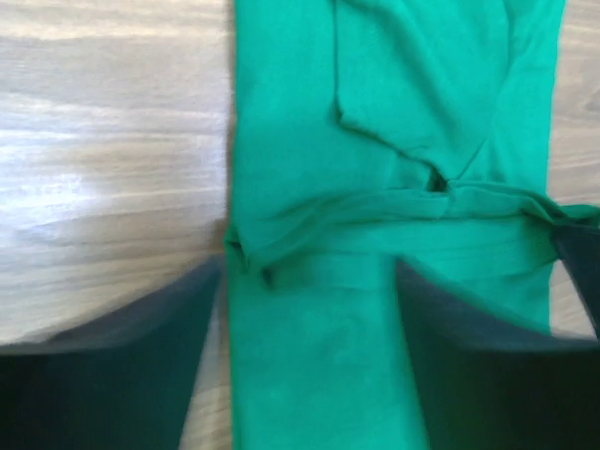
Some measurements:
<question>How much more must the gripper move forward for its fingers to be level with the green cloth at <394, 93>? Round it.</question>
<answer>around 5 in</answer>
